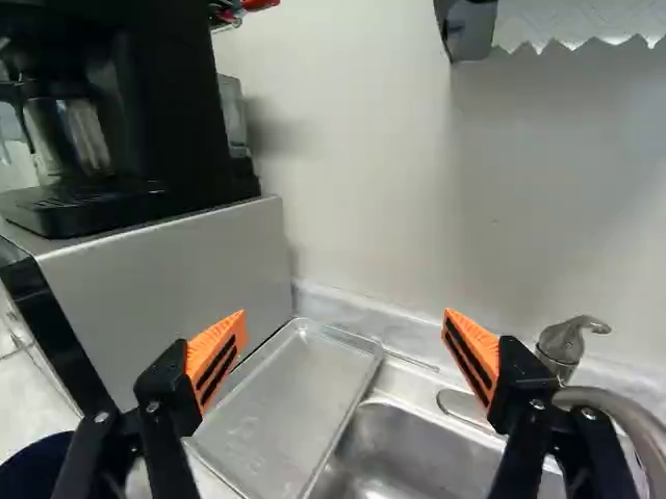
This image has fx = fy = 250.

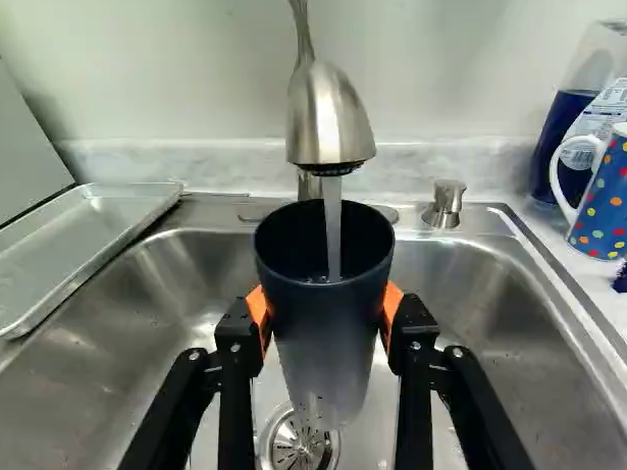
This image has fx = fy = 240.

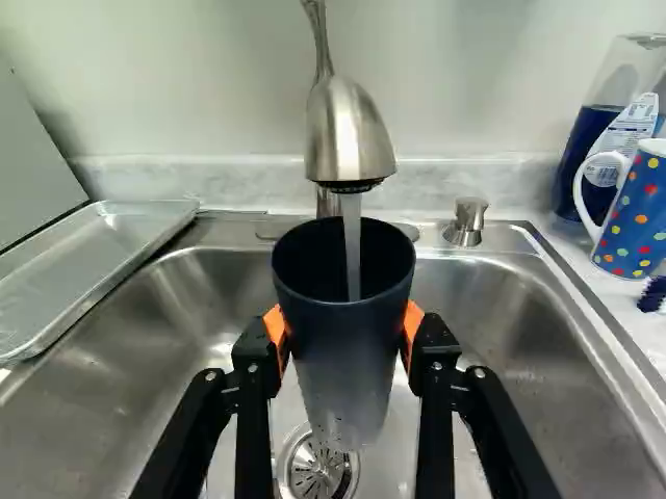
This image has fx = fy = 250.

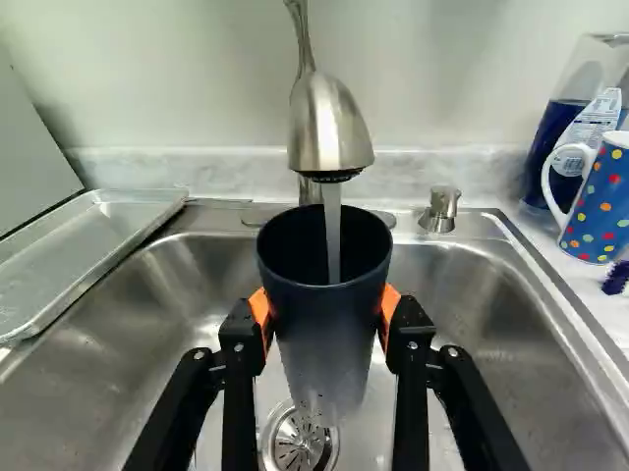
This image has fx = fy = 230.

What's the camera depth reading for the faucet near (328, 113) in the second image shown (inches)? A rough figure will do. 5 inches
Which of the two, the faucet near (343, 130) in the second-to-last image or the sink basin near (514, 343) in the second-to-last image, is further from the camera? the sink basin
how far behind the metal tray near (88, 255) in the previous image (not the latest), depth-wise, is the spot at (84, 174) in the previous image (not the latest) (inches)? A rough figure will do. 3 inches
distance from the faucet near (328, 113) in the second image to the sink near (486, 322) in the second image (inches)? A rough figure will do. 15 inches
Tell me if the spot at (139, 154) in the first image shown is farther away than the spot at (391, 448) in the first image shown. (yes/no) no
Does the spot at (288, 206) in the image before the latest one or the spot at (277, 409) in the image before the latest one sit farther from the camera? the spot at (288, 206) in the image before the latest one
